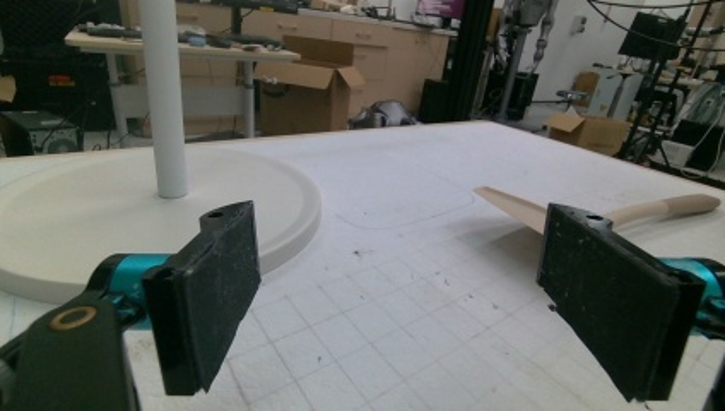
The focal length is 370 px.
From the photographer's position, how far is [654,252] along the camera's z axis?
0.291m

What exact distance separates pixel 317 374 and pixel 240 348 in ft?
0.119

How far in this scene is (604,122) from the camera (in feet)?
8.414

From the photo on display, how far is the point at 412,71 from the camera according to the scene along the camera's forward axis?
3.349 m

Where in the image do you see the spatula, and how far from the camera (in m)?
(671,206), 0.349 m

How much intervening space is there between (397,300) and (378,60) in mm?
3133

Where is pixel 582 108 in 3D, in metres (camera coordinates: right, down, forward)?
(2.059, -0.908, 3.460)

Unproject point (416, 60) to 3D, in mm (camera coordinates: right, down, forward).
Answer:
(482, -1302, 3336)

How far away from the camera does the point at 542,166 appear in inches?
18.44

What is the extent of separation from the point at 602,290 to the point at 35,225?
270 millimetres

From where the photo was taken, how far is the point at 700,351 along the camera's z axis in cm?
19.5

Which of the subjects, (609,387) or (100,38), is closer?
(609,387)

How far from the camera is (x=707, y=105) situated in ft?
9.496

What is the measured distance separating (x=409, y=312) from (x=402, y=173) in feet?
0.693

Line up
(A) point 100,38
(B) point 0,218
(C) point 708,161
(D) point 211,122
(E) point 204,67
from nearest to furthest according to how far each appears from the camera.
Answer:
(B) point 0,218
(A) point 100,38
(E) point 204,67
(D) point 211,122
(C) point 708,161

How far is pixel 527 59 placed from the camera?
11.886 feet

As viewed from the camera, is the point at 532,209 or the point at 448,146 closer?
the point at 532,209

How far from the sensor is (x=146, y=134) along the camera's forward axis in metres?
2.248
